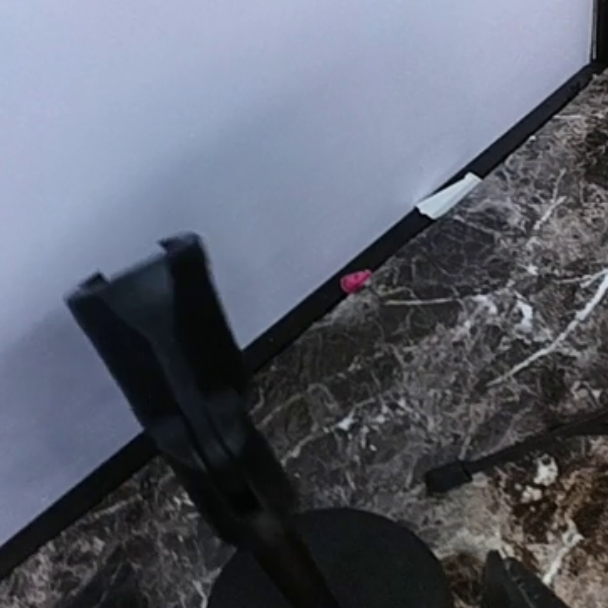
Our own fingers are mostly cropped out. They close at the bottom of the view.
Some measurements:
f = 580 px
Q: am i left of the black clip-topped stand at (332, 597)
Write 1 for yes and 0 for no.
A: 1
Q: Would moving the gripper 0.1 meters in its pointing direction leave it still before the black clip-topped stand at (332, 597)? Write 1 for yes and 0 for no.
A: 0
